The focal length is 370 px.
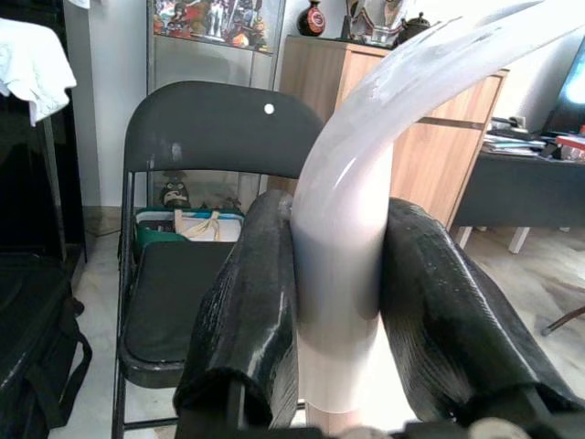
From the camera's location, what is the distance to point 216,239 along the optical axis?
1.144 meters

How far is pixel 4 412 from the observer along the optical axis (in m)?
0.639

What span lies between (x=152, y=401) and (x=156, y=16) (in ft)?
3.338

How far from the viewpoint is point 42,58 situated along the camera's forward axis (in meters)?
0.758

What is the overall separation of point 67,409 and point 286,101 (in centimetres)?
84.1

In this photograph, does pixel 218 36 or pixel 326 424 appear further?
pixel 218 36

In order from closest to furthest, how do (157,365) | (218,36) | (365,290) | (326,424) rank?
(365,290) → (326,424) → (157,365) → (218,36)

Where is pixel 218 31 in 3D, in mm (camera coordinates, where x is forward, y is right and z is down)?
(1117, -232, -557)

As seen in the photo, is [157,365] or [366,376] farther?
[157,365]

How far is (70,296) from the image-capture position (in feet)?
2.895

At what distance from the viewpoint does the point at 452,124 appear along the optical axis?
1.168m

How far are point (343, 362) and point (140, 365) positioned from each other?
52.4 cm

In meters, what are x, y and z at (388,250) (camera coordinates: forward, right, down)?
(0.077, 0.020, 0.007)

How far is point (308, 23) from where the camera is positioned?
1337 millimetres

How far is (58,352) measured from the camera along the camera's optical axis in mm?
805

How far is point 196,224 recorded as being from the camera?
1.192m

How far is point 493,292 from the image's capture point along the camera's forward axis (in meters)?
0.061

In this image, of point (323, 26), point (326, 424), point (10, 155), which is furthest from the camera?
point (323, 26)

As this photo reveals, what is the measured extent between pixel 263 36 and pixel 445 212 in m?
0.870

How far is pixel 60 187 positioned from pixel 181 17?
1.972ft

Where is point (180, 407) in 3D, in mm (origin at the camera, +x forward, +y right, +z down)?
(61, -19, 32)

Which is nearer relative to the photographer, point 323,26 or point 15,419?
point 15,419

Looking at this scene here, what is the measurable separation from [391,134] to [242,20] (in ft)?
4.064
